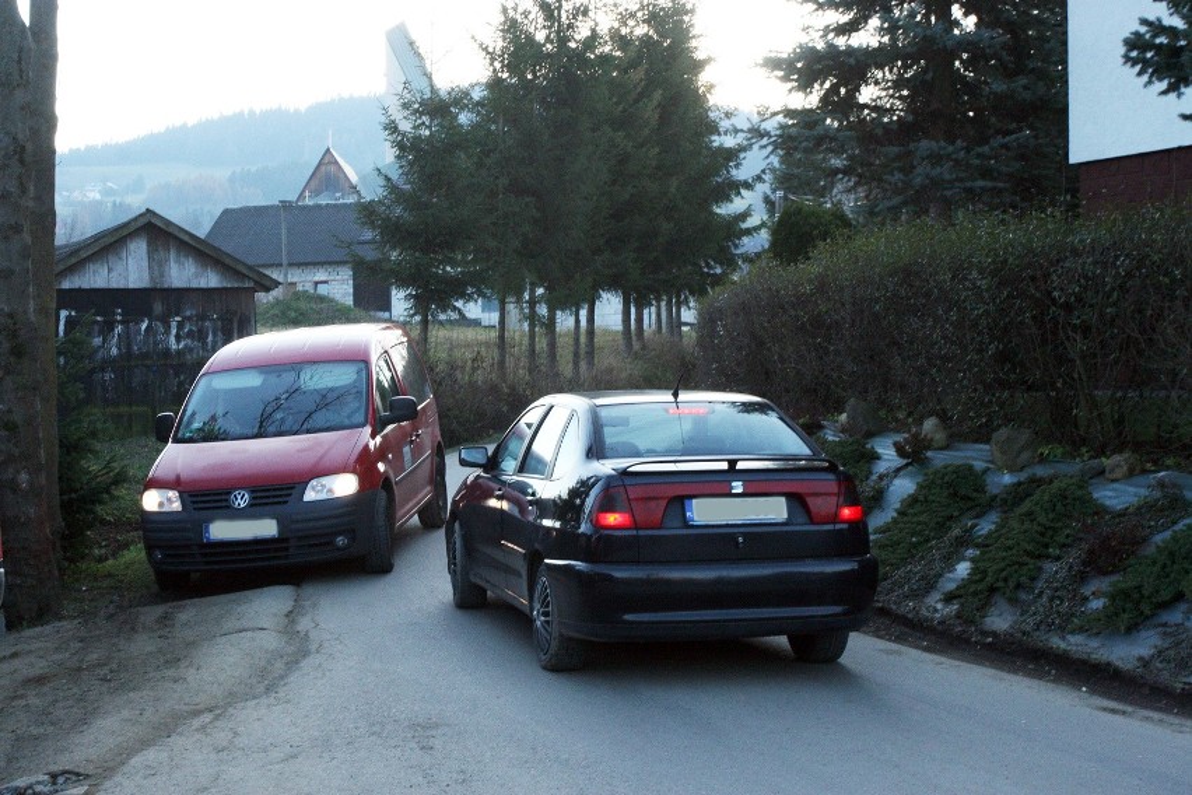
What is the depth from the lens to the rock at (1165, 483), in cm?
946.1
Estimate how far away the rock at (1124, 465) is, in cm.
1026.6
